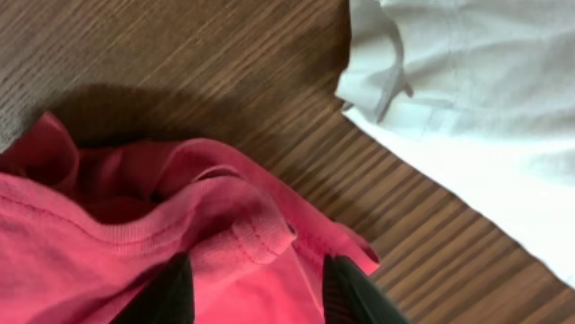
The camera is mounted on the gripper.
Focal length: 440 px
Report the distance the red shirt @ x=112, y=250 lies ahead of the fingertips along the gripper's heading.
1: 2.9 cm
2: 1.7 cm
1
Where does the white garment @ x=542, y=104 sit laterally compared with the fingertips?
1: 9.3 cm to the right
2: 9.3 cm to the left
1
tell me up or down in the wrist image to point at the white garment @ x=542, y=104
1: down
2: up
2
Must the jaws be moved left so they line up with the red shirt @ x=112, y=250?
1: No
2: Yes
2
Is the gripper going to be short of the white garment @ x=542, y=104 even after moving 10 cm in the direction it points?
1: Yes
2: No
2
